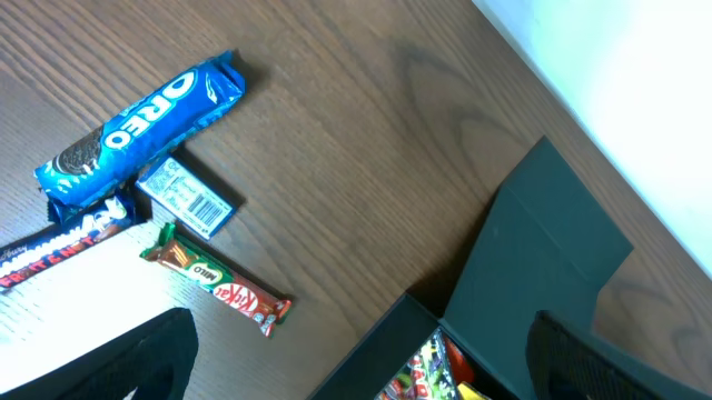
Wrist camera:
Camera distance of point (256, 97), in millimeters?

342

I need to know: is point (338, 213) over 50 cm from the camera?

no

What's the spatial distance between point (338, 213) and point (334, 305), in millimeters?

96

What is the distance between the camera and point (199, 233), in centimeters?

32.0

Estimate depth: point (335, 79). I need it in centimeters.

35.9

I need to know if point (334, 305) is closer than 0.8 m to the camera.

yes

